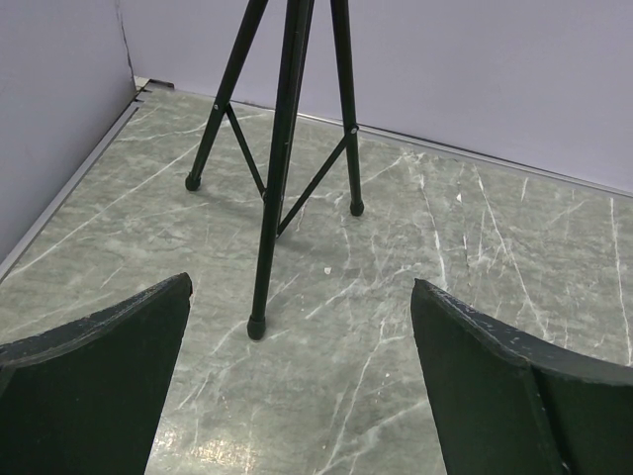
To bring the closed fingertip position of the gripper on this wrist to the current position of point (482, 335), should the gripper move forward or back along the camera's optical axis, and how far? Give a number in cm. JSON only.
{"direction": "back", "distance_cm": 6.0}

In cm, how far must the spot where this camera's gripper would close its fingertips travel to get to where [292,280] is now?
29.7

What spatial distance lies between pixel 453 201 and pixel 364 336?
0.270 m

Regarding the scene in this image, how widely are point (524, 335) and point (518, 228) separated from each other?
0.531 meters

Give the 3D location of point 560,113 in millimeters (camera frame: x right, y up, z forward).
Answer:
(378, 195, 591)

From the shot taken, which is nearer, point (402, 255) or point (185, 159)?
point (402, 255)

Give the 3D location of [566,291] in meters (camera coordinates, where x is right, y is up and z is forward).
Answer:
(0.328, -0.067, 0.501)

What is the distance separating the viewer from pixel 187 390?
35.5 cm

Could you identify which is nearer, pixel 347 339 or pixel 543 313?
pixel 347 339

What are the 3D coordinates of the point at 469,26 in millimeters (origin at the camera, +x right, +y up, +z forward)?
(210, 291, 522)

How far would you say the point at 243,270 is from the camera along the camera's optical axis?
0.442 meters

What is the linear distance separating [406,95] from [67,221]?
0.509 metres

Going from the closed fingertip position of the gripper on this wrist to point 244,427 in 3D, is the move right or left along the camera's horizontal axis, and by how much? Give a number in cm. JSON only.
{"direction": "left", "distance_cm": 5.7}

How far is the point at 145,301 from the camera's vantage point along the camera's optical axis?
11.3cm

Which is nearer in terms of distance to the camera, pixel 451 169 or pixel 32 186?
pixel 32 186

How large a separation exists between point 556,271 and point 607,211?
0.197m

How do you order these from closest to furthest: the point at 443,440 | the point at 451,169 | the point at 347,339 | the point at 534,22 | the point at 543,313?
the point at 443,440 < the point at 347,339 < the point at 543,313 < the point at 534,22 < the point at 451,169

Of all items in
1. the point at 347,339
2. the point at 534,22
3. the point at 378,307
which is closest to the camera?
the point at 347,339

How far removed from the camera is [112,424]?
9.3 centimetres

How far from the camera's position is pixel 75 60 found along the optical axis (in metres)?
0.491

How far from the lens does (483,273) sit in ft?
1.630

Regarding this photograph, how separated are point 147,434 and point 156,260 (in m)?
0.343

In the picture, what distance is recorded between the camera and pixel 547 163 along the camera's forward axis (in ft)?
2.176

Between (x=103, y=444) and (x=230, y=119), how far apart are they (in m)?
0.345

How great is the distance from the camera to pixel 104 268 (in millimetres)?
414

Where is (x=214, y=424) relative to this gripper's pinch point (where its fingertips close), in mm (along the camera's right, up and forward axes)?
(-84, -146, 192)

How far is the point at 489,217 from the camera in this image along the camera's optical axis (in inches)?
22.16
